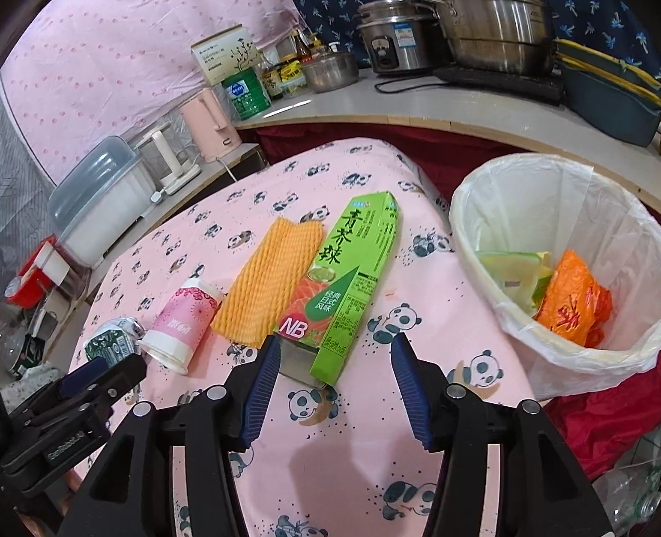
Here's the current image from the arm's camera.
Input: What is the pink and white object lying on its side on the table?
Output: It is a cup.
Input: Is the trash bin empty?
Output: No, there is some trash in it, including an orange wrapper.
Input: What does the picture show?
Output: Black gripper jaws face a pink panda-print table holding a few pieces of packaging, with a lined trash bin beside it and a cluttered kitchen counter behind.
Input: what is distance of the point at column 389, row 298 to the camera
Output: 188mm.
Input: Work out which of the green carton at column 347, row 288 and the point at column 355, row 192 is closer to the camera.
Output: The green carton at column 347, row 288.
